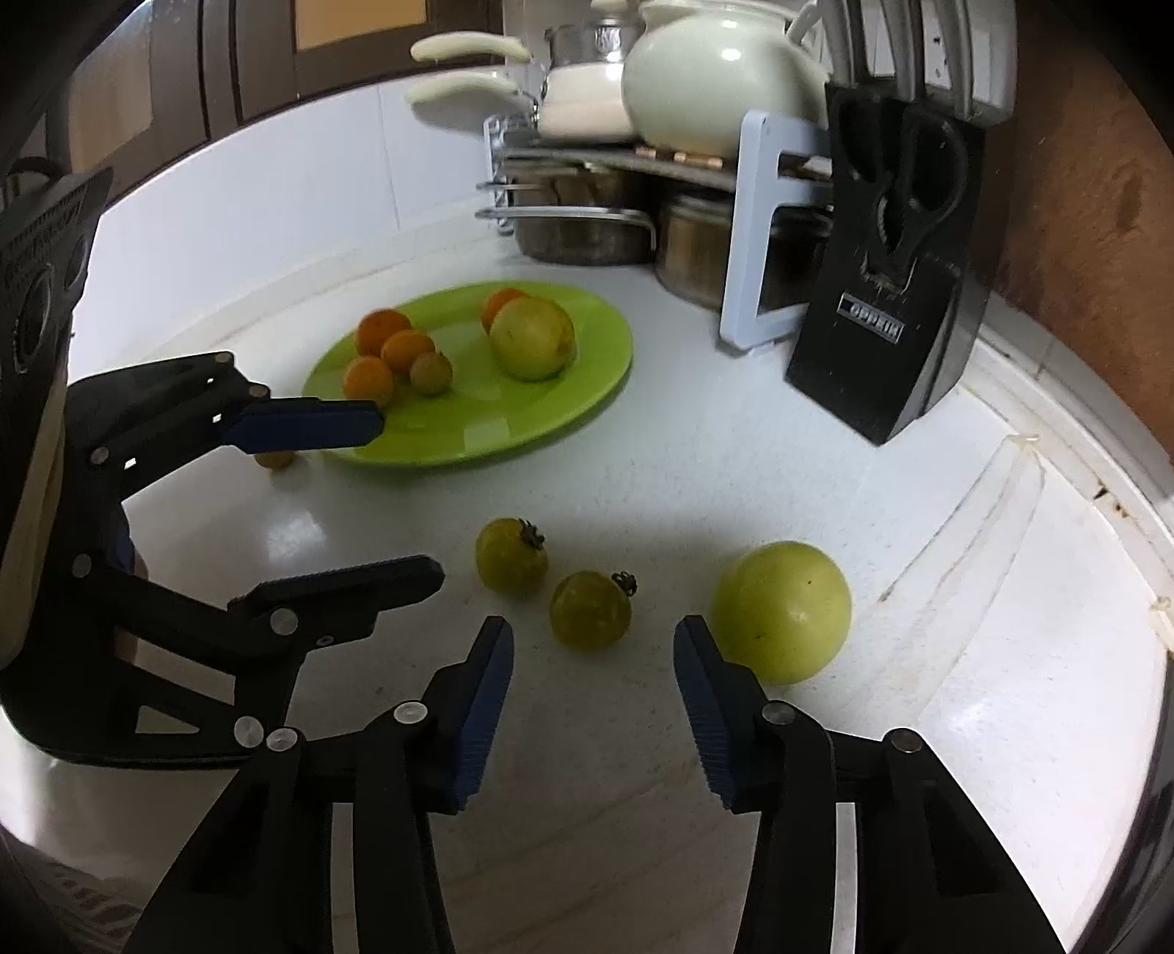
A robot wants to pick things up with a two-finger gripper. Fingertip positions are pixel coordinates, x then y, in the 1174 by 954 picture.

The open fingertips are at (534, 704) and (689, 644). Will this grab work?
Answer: No

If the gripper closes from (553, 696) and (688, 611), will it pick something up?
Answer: No

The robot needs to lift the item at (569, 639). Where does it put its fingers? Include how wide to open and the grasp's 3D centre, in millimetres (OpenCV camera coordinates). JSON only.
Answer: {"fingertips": [[586, 567], [608, 680]], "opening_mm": 47, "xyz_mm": [1, 42, 162]}

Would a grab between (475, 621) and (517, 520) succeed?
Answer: Yes

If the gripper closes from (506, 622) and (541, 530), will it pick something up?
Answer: Yes

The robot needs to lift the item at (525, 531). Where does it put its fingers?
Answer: [[432, 604], [594, 539]]

